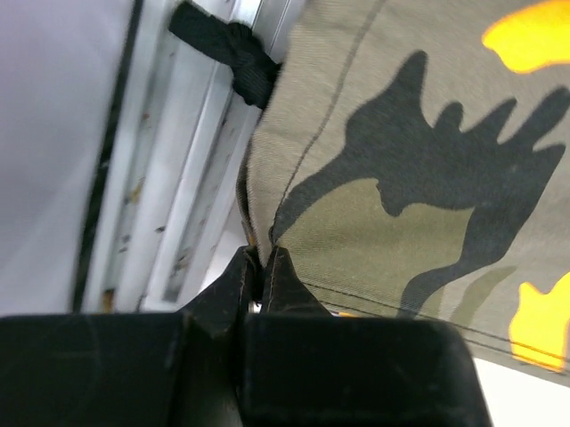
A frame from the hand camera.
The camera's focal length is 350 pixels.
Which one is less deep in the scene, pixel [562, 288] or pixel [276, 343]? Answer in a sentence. Pixel [276, 343] is closer to the camera.
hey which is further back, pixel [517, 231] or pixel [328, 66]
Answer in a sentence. Pixel [517, 231] is further.
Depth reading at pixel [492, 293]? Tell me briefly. Estimated at 19.7 cm.
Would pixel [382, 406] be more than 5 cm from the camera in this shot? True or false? False
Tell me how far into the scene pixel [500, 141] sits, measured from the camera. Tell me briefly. Estimated at 15.8 cm.
